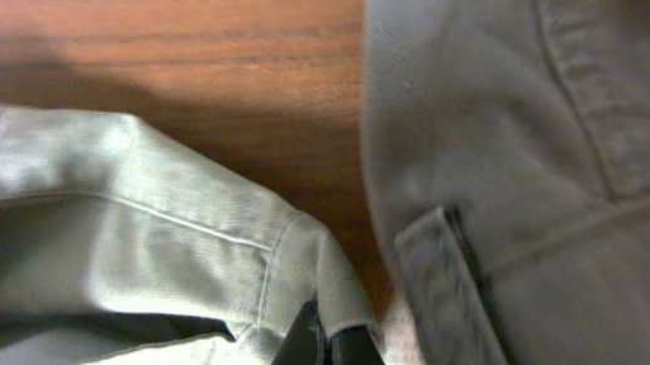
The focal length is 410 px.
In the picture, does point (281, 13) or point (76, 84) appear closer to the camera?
point (281, 13)

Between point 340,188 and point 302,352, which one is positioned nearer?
point 302,352

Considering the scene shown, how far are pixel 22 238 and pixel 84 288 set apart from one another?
3.6 cm

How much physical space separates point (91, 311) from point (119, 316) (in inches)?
0.42

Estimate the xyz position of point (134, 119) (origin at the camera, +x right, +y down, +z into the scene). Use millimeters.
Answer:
(-71, -24, 154)

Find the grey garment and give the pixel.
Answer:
(586, 146)

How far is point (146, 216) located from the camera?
15.2 centimetres

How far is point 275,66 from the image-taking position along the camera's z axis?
0.149m

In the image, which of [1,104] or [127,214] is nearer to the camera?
[127,214]

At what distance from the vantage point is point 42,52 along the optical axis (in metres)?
0.176

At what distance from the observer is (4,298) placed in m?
0.162

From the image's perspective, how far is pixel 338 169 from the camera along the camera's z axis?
0.145m

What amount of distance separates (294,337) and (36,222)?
0.140 metres

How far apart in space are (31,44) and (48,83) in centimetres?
1.9

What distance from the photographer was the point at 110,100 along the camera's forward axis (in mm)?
168

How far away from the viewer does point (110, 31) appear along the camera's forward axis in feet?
0.546

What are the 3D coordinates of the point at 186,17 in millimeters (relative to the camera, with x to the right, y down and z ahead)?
(-53, -64, 158)

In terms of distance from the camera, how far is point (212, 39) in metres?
0.155
